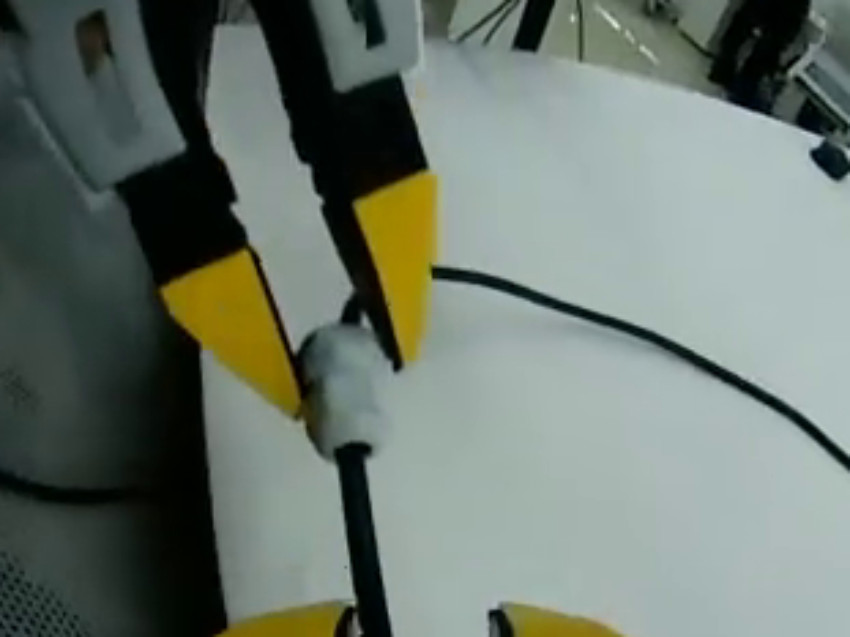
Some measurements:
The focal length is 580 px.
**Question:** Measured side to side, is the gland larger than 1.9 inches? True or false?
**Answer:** False.

